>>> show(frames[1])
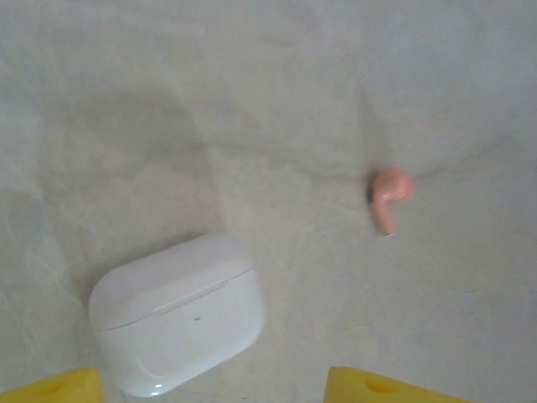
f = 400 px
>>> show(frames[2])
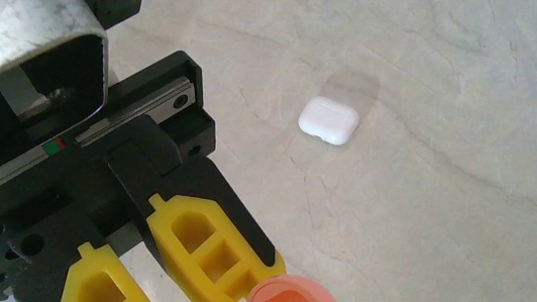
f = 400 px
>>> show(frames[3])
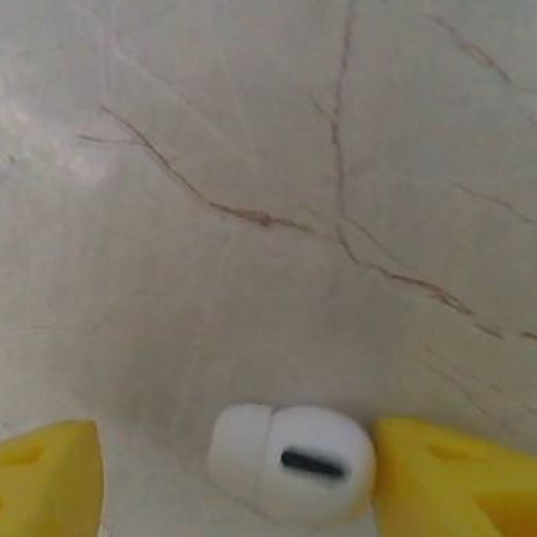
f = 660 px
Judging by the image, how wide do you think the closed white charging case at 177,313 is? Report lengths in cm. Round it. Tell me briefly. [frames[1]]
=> Approximately 6 centimeters.
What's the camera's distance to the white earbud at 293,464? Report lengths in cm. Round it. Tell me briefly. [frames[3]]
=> Roughly 8 centimeters.
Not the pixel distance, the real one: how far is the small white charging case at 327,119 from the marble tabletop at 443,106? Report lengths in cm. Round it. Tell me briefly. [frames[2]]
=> 12 centimeters
